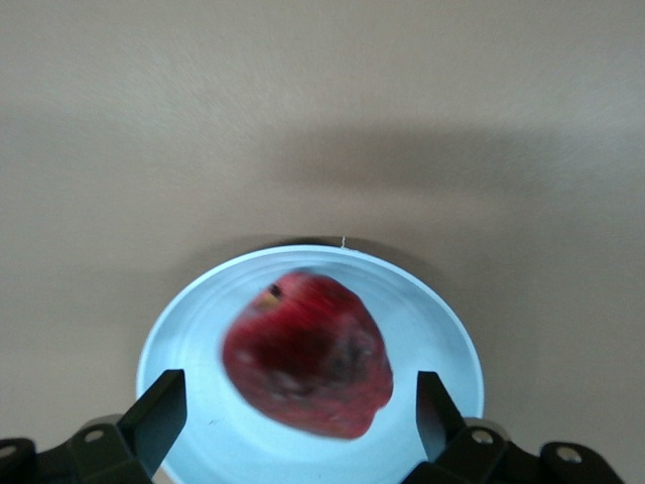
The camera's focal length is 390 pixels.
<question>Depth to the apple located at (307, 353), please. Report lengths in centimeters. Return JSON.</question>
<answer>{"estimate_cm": 19.9}</answer>
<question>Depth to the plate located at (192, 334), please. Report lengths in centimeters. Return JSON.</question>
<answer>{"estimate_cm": 23.0}</answer>
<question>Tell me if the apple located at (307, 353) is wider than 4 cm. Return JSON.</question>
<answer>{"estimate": true}</answer>
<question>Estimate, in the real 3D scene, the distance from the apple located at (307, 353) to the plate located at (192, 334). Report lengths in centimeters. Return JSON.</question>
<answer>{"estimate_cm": 7.6}</answer>
